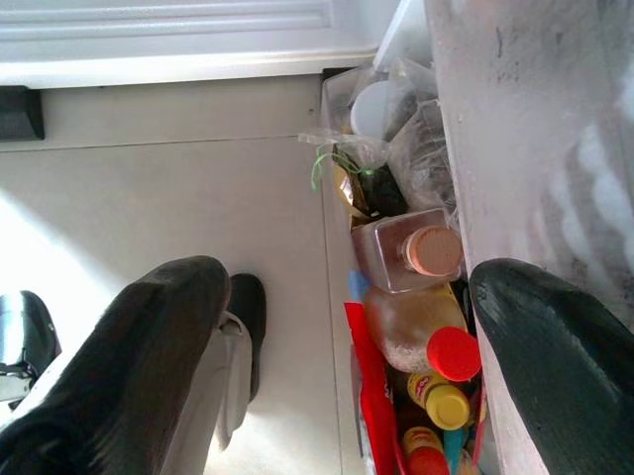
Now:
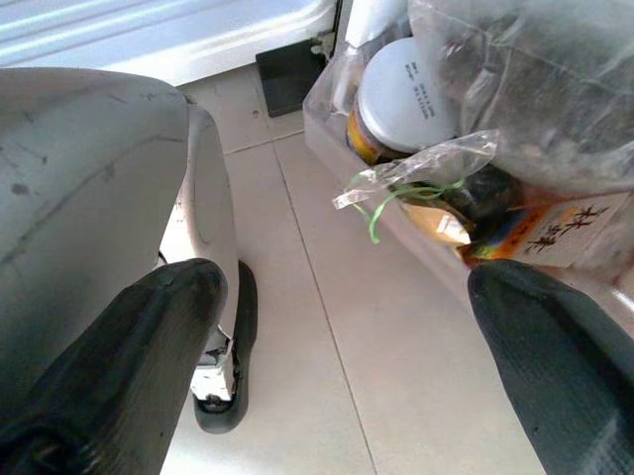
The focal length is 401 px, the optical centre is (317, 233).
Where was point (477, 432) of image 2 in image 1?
hidden
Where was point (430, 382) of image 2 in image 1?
hidden
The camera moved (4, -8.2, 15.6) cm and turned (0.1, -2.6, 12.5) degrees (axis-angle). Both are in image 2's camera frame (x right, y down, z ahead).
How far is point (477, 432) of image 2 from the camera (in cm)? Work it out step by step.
Same point in image 1: hidden, so can't triangulate
Depth ≈ 53.1 cm
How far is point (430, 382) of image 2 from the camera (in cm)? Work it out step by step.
Same point in image 1: hidden, so can't triangulate
Depth ≈ 53.9 cm
